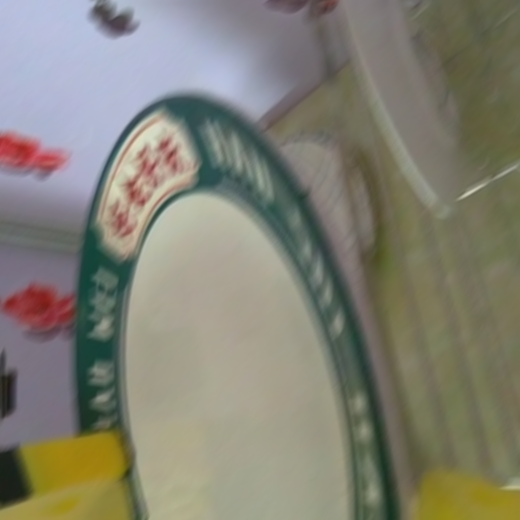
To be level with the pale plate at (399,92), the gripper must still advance 0.239 meters.
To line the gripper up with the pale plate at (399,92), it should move 0.071 meters right and 0.046 meters up.
